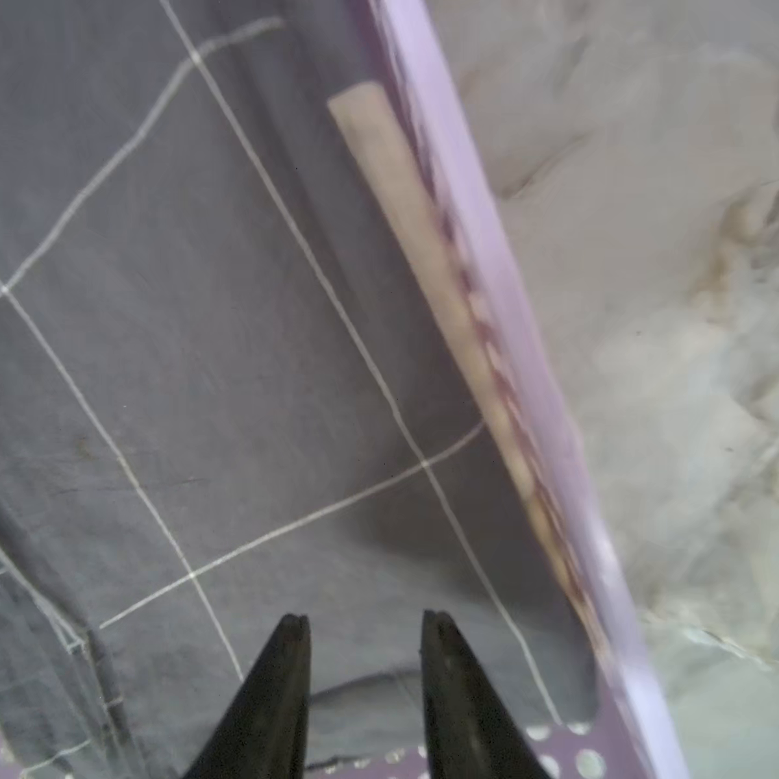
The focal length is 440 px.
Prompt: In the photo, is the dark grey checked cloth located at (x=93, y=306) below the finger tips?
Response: No

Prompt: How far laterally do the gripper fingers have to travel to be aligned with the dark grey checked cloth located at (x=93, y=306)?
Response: Left 7.1 cm

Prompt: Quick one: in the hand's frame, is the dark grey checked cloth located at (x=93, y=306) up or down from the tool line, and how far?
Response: Up 5.6 cm

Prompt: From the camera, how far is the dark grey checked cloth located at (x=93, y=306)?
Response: Around 11.1 cm

